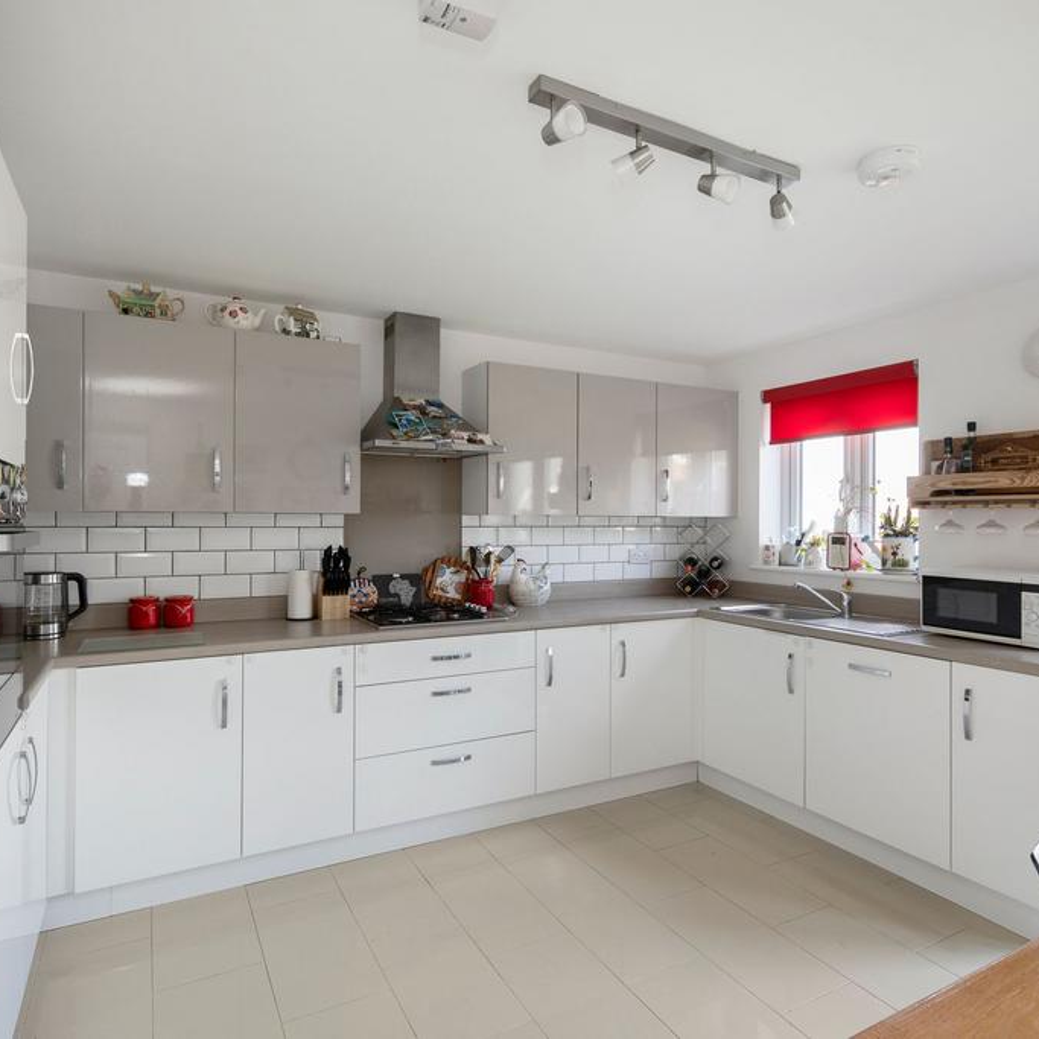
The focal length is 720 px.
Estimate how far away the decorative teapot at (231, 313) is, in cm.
302.9
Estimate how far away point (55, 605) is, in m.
2.72
